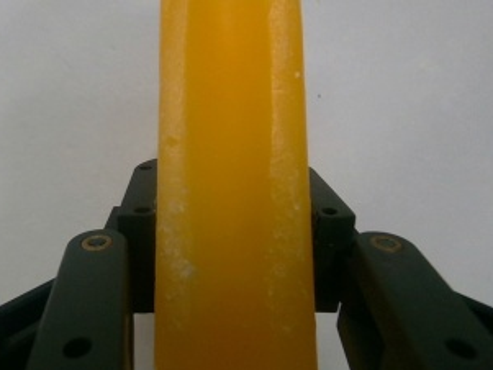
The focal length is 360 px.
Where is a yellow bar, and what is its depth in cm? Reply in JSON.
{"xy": [235, 324], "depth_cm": 6.9}
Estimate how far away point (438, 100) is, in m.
0.158
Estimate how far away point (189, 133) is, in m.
0.077
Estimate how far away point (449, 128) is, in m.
0.157
